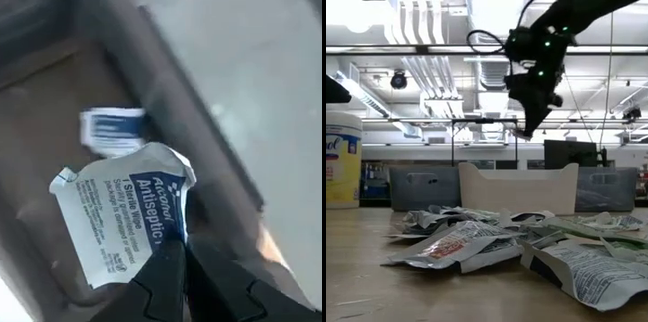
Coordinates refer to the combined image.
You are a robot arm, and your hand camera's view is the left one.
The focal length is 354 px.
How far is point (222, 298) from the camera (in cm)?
6.8
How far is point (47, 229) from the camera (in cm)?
26.0
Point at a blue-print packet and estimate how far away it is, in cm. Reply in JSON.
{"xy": [110, 123], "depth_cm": 27.1}
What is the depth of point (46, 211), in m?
0.261
